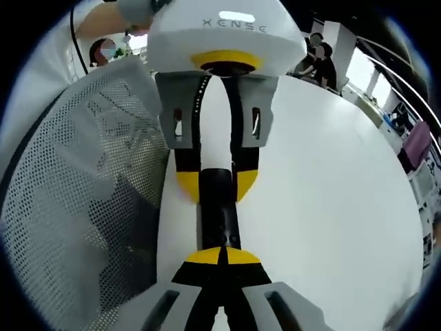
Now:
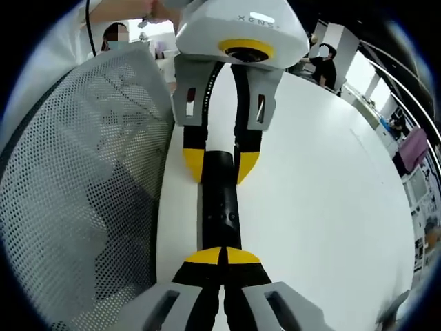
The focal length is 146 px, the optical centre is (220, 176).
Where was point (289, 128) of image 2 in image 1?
[290, 134]
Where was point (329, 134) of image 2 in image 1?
[332, 137]
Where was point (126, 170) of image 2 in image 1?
[129, 184]
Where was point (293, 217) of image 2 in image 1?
[295, 227]
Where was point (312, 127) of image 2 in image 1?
[314, 131]
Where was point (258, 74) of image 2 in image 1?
[250, 85]
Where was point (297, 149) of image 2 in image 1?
[299, 156]
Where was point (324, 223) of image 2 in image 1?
[328, 231]
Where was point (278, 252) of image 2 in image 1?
[279, 264]
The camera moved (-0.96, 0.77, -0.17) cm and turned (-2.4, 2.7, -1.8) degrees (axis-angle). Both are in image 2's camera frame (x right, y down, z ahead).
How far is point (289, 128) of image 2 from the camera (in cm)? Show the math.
Same point in image 1: (290, 134)
Lens distortion: too large to triangulate
Depth by eye ≈ 26.4 cm
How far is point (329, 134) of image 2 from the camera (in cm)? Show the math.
Same point in image 1: (332, 137)
Lens distortion: too large to triangulate
Depth by eye ≈ 29.1 cm
